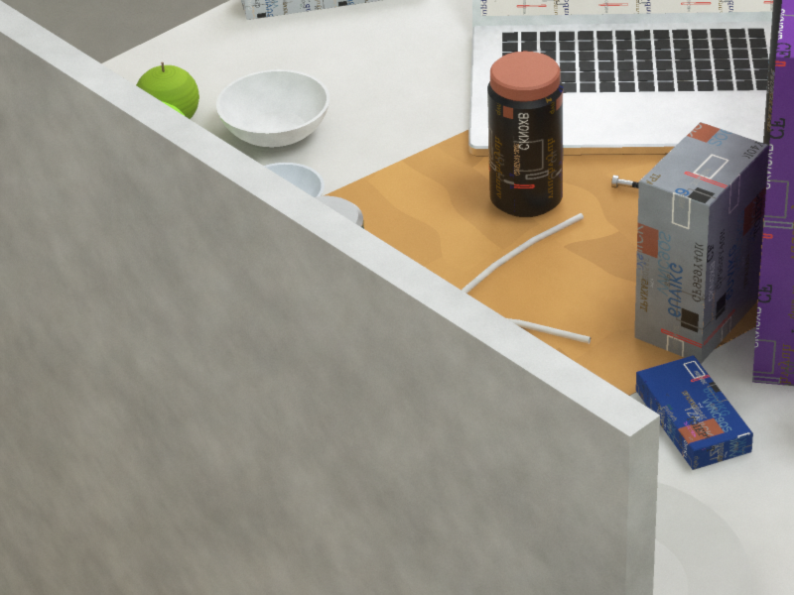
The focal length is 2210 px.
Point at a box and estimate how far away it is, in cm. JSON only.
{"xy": [694, 413], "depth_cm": 177.0}
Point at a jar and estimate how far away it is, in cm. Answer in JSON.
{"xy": [525, 134], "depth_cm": 195.5}
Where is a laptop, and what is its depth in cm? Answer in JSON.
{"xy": [632, 67], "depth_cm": 218.1}
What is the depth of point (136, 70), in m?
2.244
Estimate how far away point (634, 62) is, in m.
2.190
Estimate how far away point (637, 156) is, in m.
2.087
